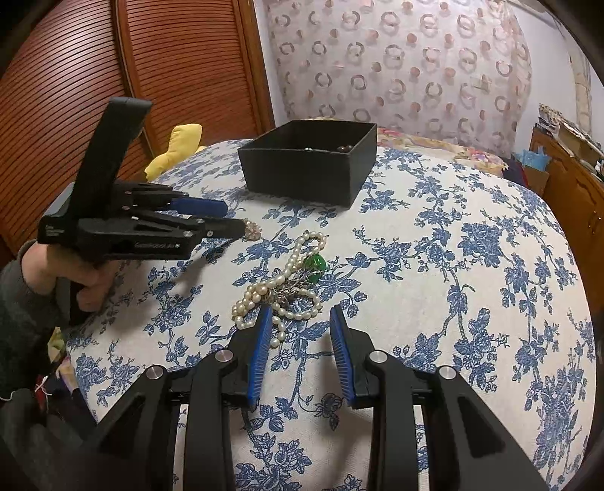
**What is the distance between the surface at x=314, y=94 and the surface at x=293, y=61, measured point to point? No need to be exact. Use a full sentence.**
Measured point to point, the surface at x=314, y=94 and the surface at x=293, y=61 are 41 centimeters apart.

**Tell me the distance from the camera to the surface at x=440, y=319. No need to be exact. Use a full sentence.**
In camera coordinates, the surface at x=440, y=319 has a depth of 13 centimeters.

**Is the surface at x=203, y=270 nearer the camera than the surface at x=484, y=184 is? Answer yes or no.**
yes

